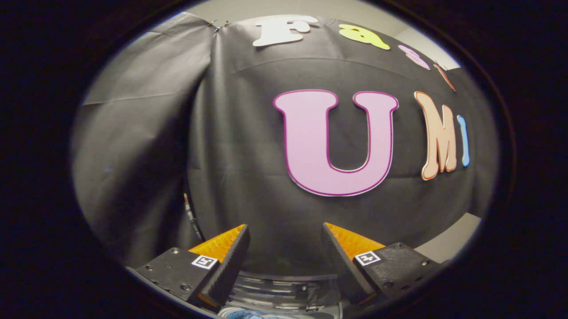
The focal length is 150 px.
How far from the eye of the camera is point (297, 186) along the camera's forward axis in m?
0.346

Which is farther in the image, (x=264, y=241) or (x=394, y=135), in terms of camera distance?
(x=264, y=241)

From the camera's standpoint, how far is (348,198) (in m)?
0.326

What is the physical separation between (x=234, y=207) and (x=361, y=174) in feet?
1.115

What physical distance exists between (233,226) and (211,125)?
0.323 metres

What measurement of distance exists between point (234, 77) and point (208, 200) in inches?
15.88

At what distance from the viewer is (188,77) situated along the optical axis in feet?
0.790

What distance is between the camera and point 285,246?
1.171 ft

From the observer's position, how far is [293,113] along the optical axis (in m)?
0.318

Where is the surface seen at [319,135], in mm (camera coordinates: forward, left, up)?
(315, -72, 76)

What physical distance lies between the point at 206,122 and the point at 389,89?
0.495 m

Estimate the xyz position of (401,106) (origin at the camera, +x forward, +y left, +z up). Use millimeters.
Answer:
(265, -307, 179)

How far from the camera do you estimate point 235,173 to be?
35.5cm

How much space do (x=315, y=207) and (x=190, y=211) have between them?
1.171 ft

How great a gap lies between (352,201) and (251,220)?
0.888 feet

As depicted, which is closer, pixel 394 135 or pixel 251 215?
pixel 394 135

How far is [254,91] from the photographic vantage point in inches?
13.25

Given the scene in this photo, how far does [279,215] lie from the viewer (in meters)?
0.353

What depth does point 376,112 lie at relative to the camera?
0.282m

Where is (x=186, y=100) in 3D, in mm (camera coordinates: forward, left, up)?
(275, 262, 195)
